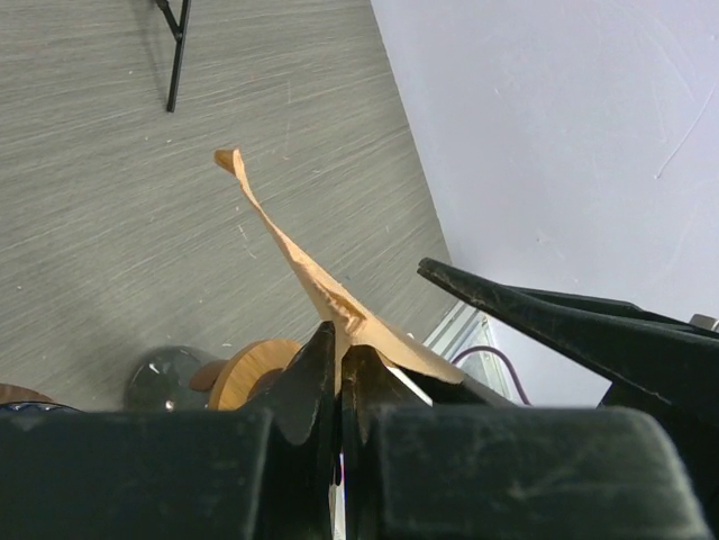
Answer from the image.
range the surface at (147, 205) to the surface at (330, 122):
28 centimeters
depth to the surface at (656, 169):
64 centimeters
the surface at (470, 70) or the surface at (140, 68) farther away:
the surface at (470, 70)
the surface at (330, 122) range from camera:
62 centimeters
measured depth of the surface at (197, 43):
47 centimeters
